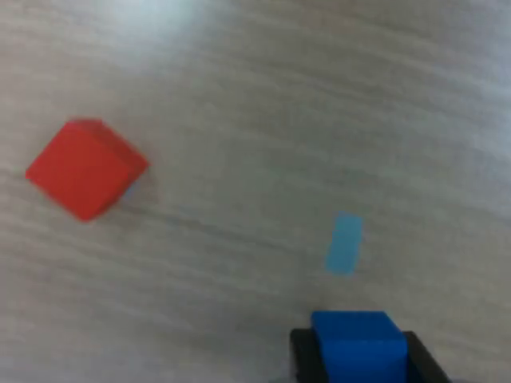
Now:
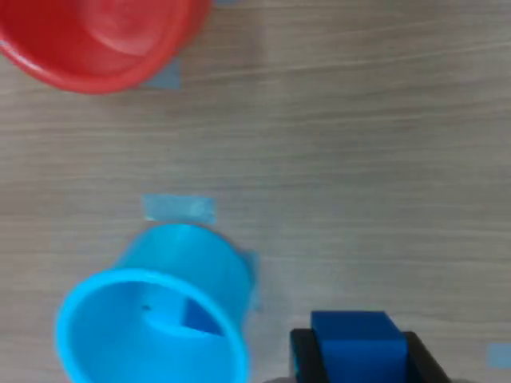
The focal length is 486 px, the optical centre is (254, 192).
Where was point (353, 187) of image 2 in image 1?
out of view
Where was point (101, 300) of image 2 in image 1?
out of view
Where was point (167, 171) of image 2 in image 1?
out of view
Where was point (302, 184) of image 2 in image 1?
out of view
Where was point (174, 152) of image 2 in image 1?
out of view
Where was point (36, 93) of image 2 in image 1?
out of view
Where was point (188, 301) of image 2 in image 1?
out of view
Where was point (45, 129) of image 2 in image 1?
out of view
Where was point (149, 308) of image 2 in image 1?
out of view
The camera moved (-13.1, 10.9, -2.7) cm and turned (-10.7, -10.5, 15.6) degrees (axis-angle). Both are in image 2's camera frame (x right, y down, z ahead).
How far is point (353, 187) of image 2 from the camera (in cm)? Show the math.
Match in image 1: out of view, so can't triangulate
Estimated depth: about 27.8 cm
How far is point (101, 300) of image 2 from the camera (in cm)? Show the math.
Match in image 1: out of view, so can't triangulate
Estimated depth: about 27.9 cm
